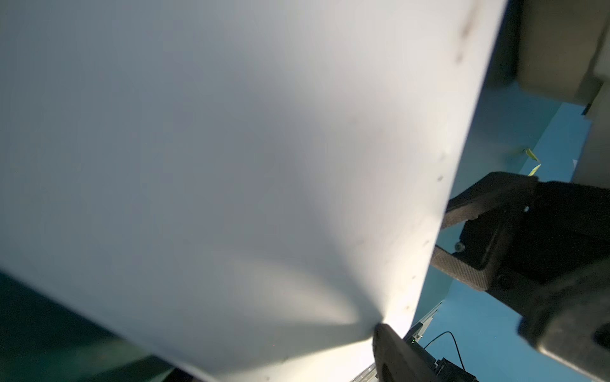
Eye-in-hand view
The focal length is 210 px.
Q1. I need the actual distance from pixel (382,338) to pixel (503,205), not the on-screen one. I need it in inches.
A1. 3.9

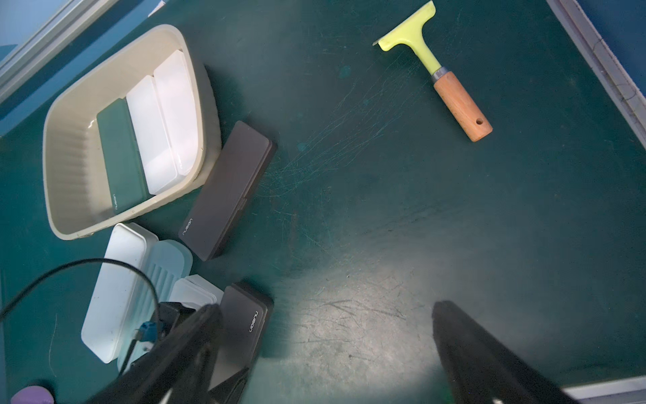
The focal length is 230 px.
Q2. I need the actual distance from pixel (251,24) to pixel (314,177), not the on-screen one. I need it in inches.
A2. 10.8

